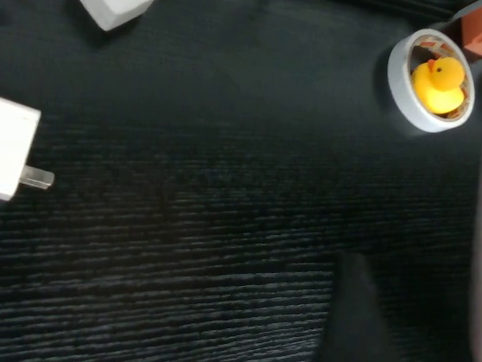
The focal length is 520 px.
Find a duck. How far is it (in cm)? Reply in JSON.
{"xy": [439, 85], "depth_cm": 46.3}
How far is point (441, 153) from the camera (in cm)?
48.2
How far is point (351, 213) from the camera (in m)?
0.409
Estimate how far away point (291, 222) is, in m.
0.377
